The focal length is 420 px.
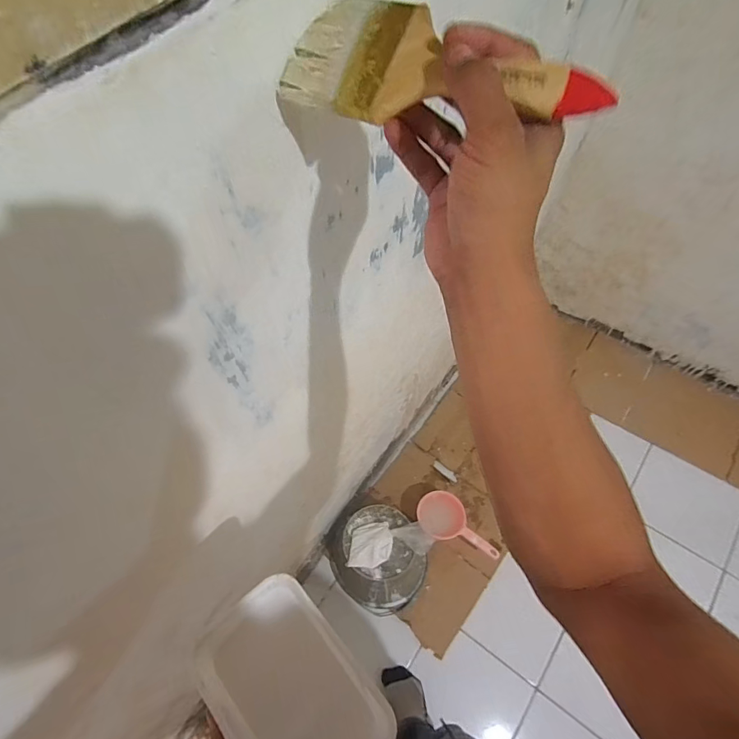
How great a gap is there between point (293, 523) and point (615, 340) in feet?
4.54

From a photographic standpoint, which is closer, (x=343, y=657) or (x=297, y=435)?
(x=343, y=657)

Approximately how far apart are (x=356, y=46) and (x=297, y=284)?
204 millimetres

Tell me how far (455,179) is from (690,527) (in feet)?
5.38

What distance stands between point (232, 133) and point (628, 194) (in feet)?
4.50

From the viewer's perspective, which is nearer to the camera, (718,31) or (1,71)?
(1,71)

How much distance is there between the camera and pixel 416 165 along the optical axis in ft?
0.96

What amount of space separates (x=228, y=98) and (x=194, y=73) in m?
0.03

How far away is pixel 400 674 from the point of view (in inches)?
43.66

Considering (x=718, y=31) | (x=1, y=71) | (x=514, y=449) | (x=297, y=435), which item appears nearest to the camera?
(x=1, y=71)

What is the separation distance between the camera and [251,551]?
0.72 metres

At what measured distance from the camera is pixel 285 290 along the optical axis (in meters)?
0.41

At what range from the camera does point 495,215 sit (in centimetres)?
23.5

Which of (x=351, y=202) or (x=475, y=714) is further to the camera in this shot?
(x=475, y=714)

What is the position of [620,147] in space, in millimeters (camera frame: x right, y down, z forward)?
(664, -587, 1231)

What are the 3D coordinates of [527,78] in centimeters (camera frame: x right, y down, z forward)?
(7.9, -14.8, 23.4)

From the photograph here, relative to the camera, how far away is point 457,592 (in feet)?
3.91

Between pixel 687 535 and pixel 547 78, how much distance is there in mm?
1635

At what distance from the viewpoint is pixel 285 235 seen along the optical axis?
1.223ft

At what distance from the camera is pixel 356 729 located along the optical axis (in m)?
0.36

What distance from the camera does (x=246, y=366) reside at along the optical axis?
0.41 m

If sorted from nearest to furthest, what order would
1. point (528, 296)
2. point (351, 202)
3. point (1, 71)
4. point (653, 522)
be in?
point (1, 71), point (528, 296), point (351, 202), point (653, 522)

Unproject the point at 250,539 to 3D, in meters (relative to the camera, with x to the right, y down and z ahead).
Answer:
(-0.209, 0.296, 0.683)
